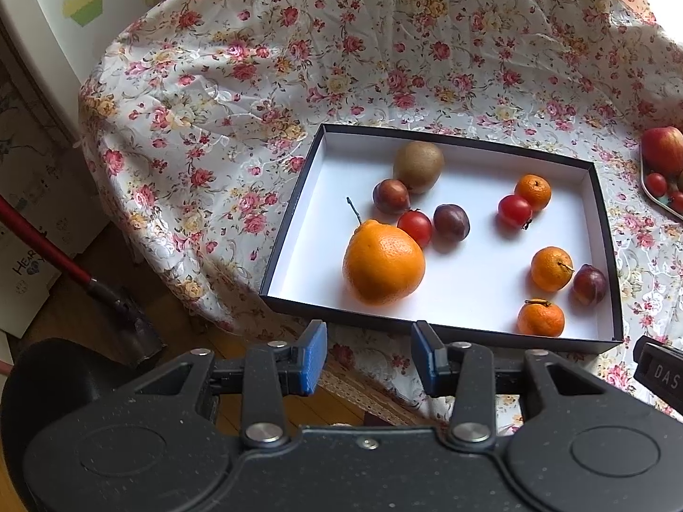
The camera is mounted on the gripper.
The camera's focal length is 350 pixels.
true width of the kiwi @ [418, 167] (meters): 0.050
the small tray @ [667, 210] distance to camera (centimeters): 34.4
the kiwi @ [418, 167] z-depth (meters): 0.336
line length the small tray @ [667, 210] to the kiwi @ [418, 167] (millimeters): 352
